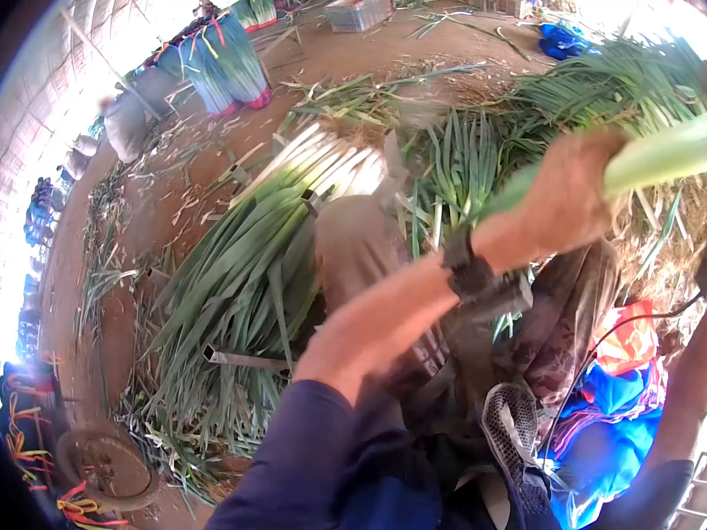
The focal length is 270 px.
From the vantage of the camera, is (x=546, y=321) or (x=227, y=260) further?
(x=227, y=260)

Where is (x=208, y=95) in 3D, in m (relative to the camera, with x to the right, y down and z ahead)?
(-1.046, -1.173, 1.424)

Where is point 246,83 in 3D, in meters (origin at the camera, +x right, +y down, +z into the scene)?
(-0.687, -1.111, 1.304)

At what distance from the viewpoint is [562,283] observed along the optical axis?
354mm

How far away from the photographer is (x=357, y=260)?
40.6 cm

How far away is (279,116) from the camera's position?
1374mm

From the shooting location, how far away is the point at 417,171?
3.299 ft

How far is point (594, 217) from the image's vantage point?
0.138 m

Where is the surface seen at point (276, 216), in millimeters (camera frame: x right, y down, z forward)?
(-171, -106, 577)

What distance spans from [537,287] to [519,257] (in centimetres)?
32.6

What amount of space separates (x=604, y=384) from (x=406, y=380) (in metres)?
0.625

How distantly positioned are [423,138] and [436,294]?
1040 mm

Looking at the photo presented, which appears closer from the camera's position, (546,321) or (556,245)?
(556,245)

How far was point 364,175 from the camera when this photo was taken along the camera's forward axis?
2.419 feet

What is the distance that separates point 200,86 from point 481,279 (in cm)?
206.1

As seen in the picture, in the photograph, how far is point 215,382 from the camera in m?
0.606

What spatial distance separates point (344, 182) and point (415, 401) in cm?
55.3

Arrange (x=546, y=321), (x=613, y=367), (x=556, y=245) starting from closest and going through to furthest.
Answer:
(x=556, y=245) → (x=546, y=321) → (x=613, y=367)

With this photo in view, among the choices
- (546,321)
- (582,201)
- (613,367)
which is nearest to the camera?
(582,201)

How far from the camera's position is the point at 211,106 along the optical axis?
1538 mm

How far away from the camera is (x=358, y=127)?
71.5cm

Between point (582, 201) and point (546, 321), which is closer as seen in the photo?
point (582, 201)

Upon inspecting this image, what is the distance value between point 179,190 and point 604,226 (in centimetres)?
188.7
